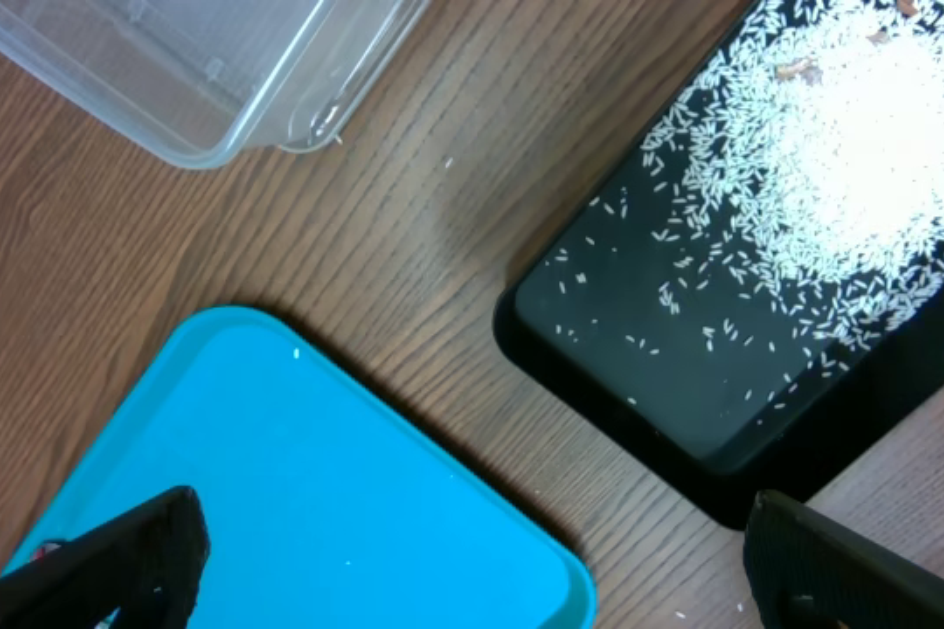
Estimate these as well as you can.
Q1. The teal tray at column 366, row 539: lateral and vertical shift needed to align the TCP?
A. right: 7 cm, up: 21 cm B. right: 7 cm, down: 21 cm C. left: 7 cm, up: 21 cm D. left: 7 cm, down: 21 cm
A1. D.

Q2. How far sideways must you move the gripper to be aligned with the black tray at column 724, row 455?
A. right: 14 cm B. left: 14 cm
A2. A.

Q3. Ignoring left-right and up-down, how far ahead of the fingers along the gripper's axis is the teal tray at column 366, row 539?
A. 66 cm B. 36 cm C. 19 cm
A3. C.

